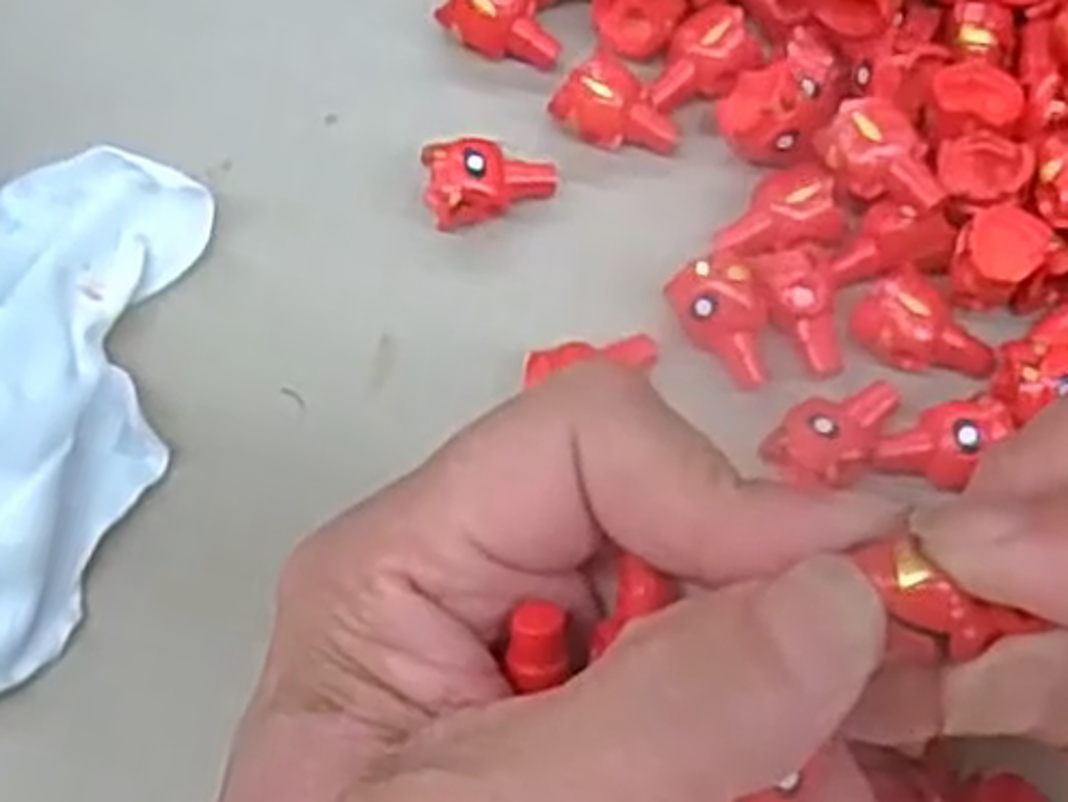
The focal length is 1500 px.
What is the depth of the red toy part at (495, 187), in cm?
30.0
